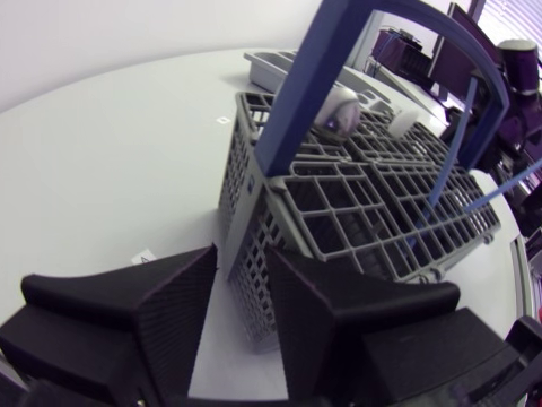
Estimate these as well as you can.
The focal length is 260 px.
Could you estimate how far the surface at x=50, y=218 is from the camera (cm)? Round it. 17 cm
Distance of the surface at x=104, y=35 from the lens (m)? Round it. 0.31 m
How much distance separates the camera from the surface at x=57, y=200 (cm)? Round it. 18 cm
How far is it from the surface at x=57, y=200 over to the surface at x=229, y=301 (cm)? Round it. 19 cm
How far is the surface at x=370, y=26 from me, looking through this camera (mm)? 732 mm
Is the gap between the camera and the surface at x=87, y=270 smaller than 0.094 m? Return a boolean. false
